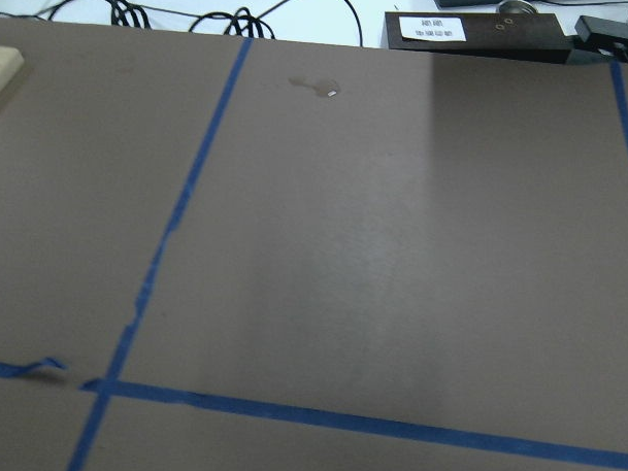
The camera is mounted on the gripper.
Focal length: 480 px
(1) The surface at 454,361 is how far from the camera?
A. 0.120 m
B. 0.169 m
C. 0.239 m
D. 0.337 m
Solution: D
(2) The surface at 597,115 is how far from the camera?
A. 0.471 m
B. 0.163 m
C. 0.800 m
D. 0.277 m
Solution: A
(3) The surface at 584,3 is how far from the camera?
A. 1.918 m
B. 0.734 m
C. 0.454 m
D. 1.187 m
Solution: B
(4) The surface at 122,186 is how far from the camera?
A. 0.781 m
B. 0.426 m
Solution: B
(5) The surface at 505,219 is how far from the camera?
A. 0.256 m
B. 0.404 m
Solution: B
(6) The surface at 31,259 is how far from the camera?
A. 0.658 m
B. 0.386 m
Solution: B
